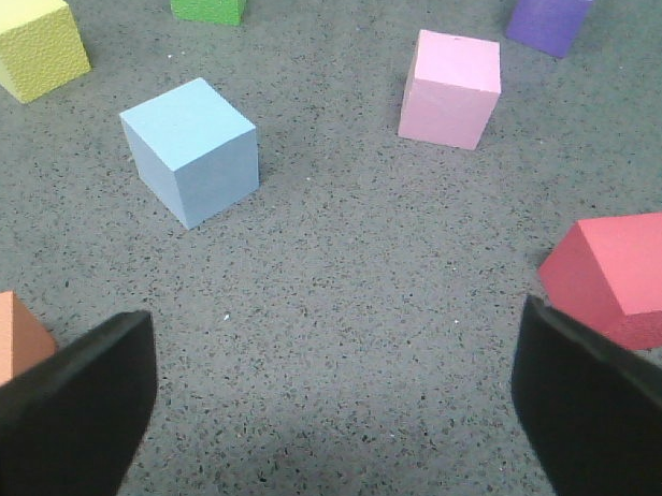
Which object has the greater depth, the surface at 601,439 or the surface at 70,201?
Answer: surface at 70,201
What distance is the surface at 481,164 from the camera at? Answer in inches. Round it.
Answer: 16
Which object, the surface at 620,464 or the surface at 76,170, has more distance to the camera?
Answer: surface at 76,170
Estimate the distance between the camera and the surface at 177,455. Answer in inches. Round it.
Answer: 11
